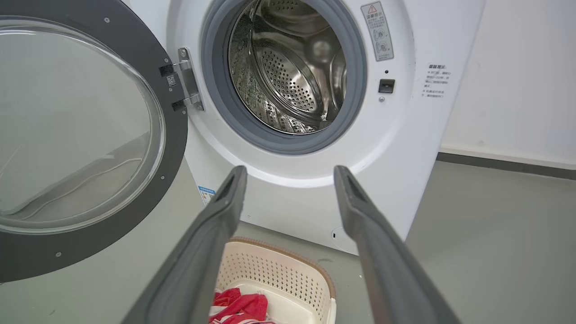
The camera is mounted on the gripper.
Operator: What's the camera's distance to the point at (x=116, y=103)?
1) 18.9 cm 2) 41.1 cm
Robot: 2)
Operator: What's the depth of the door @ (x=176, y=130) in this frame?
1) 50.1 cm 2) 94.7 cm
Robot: 1)
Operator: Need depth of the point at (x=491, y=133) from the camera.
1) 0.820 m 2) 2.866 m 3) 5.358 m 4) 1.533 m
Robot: 1)
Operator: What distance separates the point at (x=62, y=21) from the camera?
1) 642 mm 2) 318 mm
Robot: 2)
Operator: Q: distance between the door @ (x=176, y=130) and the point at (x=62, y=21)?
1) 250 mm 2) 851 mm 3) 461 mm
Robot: 1)
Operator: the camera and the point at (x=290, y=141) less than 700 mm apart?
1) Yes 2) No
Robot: 1)
